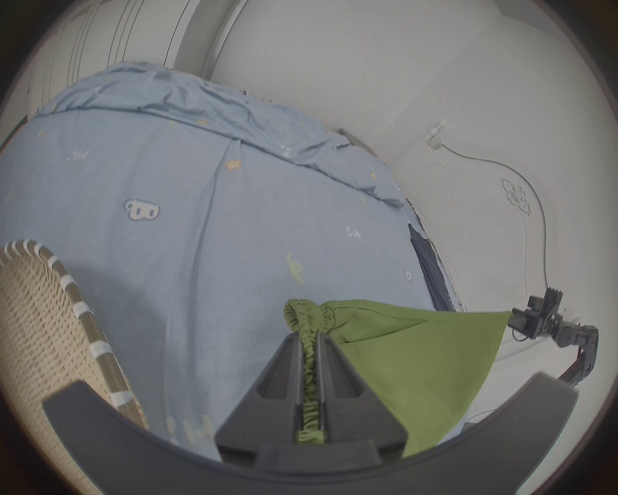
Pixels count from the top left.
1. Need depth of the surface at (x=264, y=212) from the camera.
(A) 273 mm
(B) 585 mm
A
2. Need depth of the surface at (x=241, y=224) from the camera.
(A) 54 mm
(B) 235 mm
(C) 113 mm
B
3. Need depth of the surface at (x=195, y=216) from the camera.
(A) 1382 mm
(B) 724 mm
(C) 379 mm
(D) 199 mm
D
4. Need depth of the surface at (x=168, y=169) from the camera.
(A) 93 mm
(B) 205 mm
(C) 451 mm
B
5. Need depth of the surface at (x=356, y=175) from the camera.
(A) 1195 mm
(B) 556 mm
B
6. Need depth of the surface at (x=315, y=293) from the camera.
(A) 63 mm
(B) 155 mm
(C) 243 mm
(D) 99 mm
C
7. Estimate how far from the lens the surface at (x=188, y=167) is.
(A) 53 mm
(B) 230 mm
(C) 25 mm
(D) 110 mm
B
